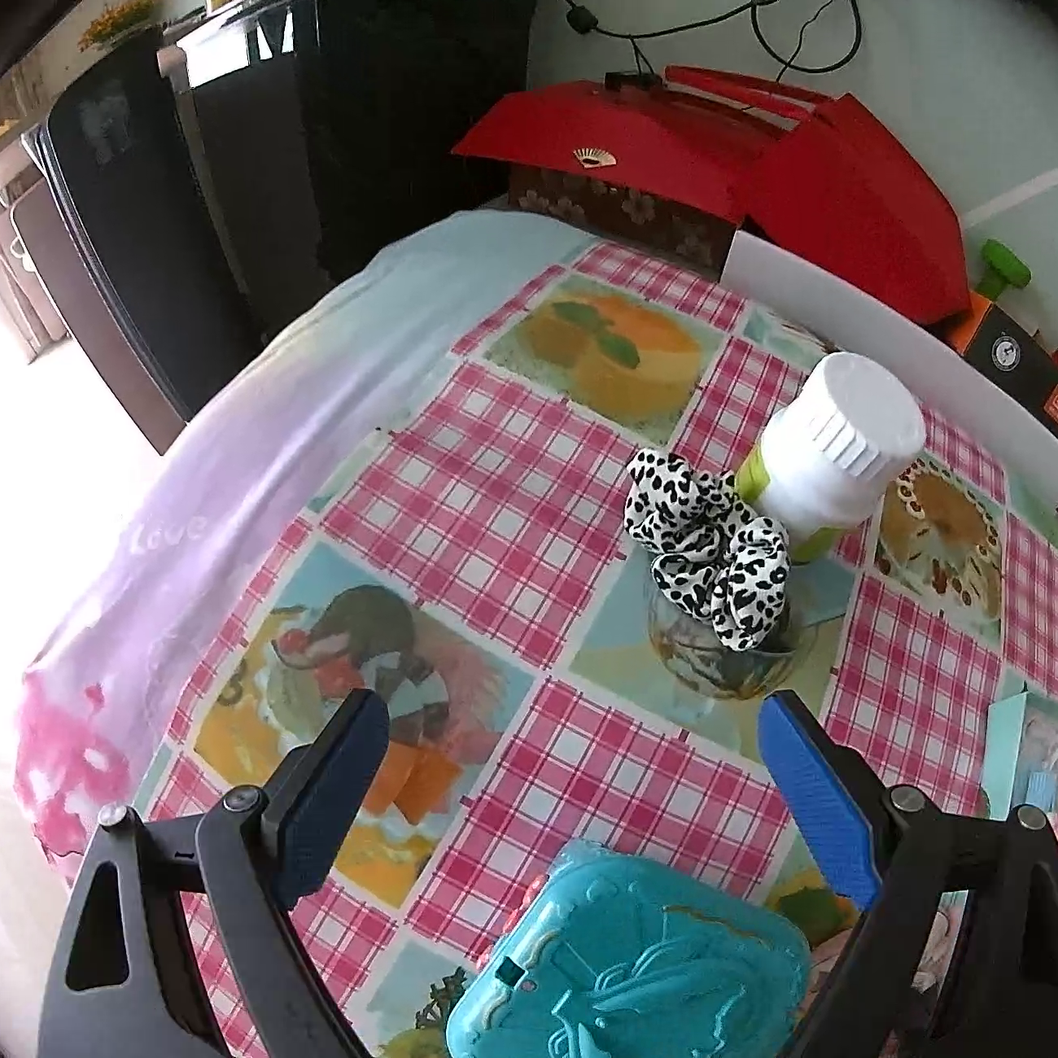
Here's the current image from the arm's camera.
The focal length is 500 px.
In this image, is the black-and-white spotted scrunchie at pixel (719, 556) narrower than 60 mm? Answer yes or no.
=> yes
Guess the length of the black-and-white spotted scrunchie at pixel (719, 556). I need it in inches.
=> around 3 in
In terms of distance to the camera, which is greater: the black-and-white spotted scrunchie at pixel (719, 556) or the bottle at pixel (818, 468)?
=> The black-and-white spotted scrunchie.
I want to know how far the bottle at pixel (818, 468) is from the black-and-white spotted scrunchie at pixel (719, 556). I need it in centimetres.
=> That's roughly 6 cm.
